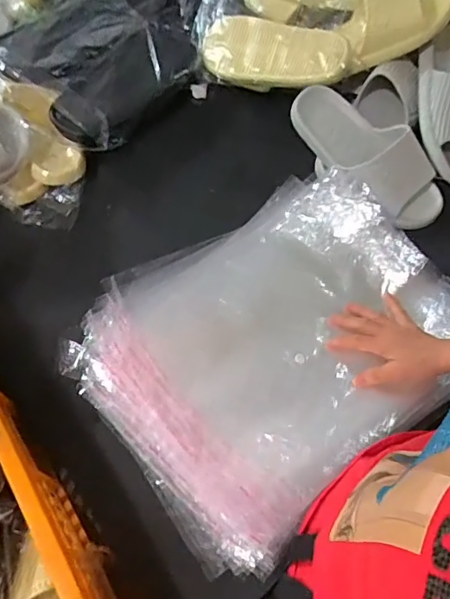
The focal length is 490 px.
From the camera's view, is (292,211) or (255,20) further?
(255,20)

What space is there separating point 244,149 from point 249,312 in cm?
28.8

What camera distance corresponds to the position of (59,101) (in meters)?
0.759

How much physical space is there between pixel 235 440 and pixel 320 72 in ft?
1.904

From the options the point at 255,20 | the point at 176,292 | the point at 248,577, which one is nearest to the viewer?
the point at 248,577

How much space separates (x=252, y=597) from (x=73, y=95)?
71.0cm

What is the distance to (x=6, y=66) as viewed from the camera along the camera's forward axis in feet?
2.565

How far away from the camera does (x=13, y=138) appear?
73.3 centimetres

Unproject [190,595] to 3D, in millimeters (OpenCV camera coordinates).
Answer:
(-37, 313, 496)

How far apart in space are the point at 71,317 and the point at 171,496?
0.301m

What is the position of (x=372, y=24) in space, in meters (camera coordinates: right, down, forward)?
(0.219, -0.403, 0.759)

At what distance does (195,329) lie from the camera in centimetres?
61.3

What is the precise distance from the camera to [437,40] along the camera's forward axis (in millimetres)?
794

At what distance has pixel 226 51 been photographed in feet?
2.816

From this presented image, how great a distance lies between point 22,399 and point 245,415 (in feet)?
1.080

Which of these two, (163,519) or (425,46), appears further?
(425,46)

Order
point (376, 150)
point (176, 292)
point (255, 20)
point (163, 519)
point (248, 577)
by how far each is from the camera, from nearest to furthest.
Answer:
point (248, 577), point (163, 519), point (176, 292), point (376, 150), point (255, 20)

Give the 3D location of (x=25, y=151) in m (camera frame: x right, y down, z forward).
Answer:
(-0.282, -0.208, 0.734)

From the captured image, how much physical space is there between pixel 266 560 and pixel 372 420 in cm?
19.5

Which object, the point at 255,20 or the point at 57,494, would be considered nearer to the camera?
the point at 57,494

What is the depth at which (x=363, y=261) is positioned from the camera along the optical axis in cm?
66.8

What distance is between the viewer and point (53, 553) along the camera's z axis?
0.425 m

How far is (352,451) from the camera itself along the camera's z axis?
51.7 centimetres
